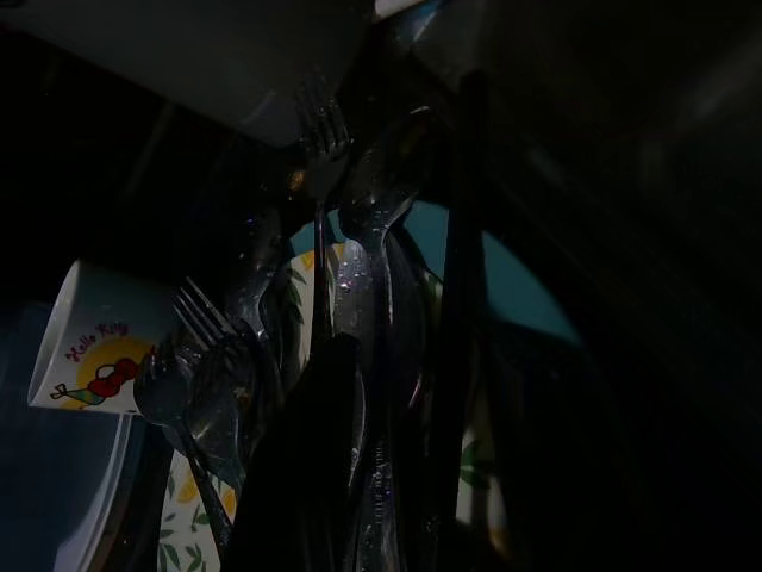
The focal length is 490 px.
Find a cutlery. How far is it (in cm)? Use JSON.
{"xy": [160, 381], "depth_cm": 21.4}
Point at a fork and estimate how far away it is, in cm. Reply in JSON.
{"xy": [326, 142], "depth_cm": 19.8}
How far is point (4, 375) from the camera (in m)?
0.311
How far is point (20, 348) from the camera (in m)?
0.326
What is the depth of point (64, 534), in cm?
33.2
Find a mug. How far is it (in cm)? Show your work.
Location: (110, 316)
Edge pixels: (85, 409), (125, 275)
Size in pixels = sqrt((125 - 85)**2 + (409 - 275)**2) = 140 px
Real size ~ 7.6 cm
Distance from the camera = focal length * real size / size in pixels = 490 * 7.6 / 140 = 26.6 cm
